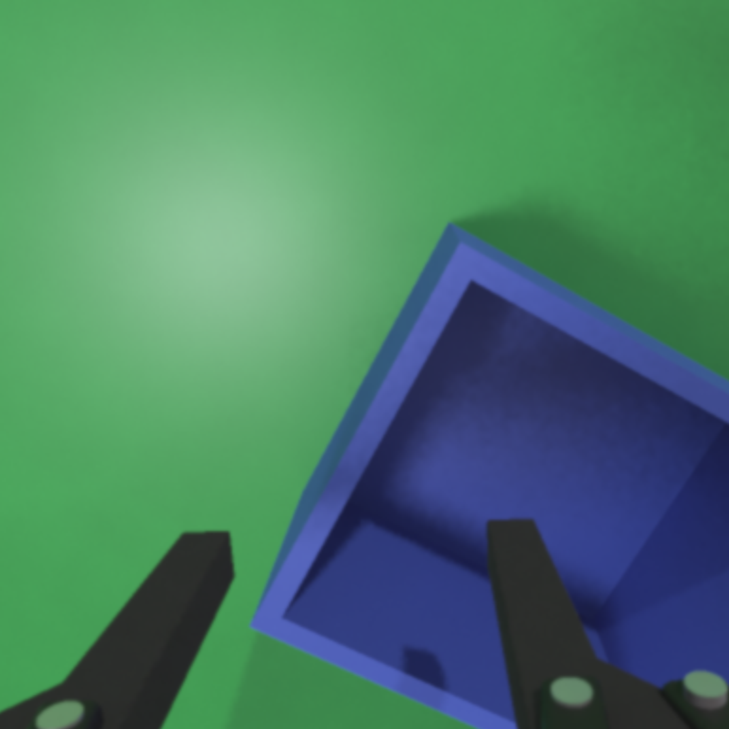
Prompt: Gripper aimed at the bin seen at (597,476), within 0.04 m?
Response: No

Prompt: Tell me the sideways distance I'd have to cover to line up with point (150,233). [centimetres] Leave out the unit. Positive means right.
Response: -6.8

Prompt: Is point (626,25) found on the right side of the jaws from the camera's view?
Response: Yes

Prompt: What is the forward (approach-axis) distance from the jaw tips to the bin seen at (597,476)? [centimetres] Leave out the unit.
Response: 10.2

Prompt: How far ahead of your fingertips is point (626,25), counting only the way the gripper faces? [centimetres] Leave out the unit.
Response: 10.3

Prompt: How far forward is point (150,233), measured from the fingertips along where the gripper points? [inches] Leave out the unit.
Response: 4.1

